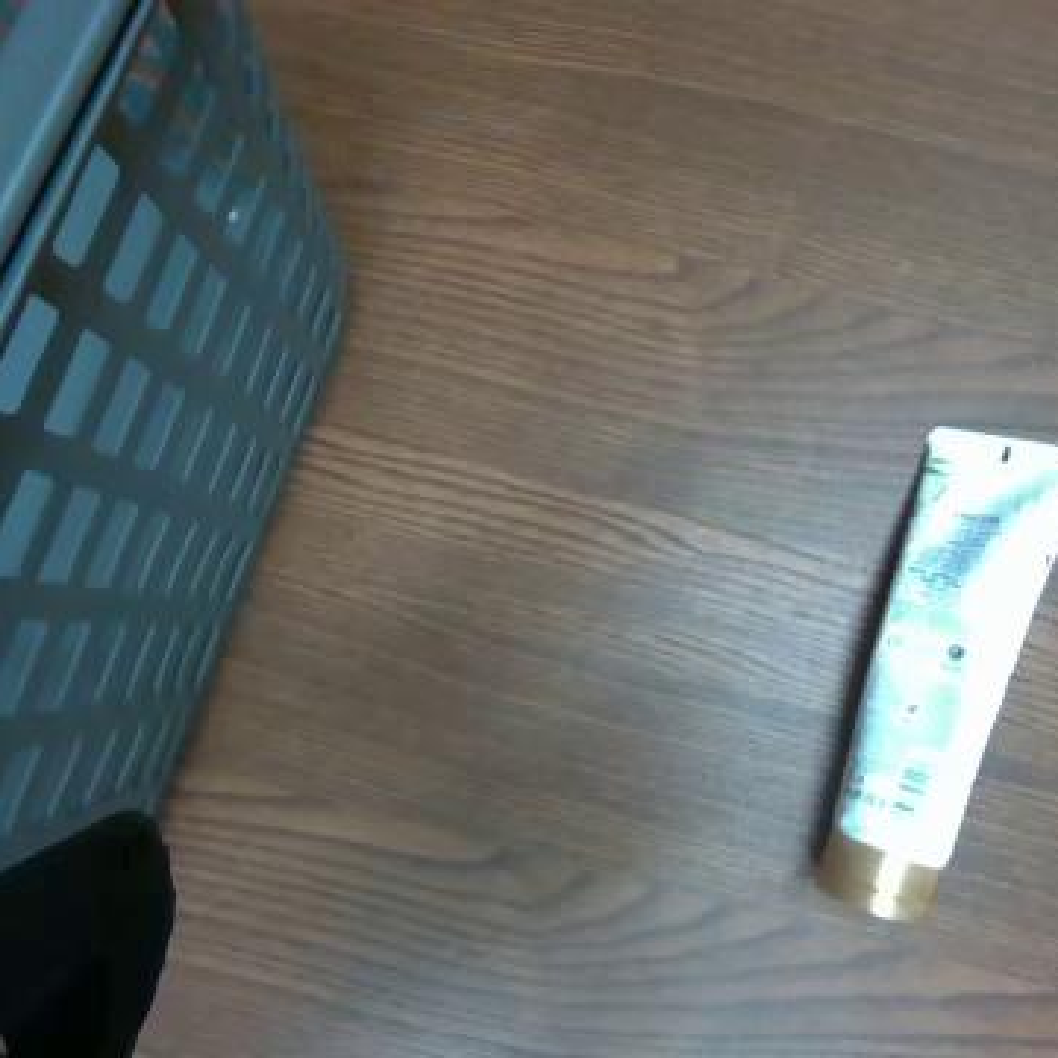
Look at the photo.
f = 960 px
Operator: Splitting the photo down the middle, which half would be safe to throw away if the tube at (1003, 486) is needed, right or left?
Robot: Left.
Operator: If a hook dragged the grey plastic lattice basket at (30, 260) horizontally until it lined up with the picture's centre, would it move left or right?
Robot: Right.
